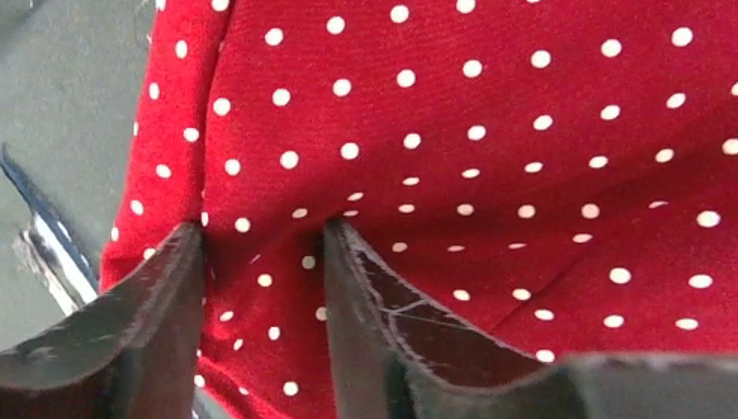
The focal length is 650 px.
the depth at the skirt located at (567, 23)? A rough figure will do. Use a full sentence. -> The z-distance from the camera to the skirt located at (567, 23) is 0.12 metres.
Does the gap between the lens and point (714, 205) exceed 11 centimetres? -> yes
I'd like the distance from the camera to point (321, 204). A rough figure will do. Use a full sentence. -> Point (321, 204) has a depth from the camera of 0.13 metres.
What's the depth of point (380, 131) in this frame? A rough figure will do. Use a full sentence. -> The depth of point (380, 131) is 0.13 metres.
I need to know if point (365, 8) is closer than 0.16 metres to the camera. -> yes
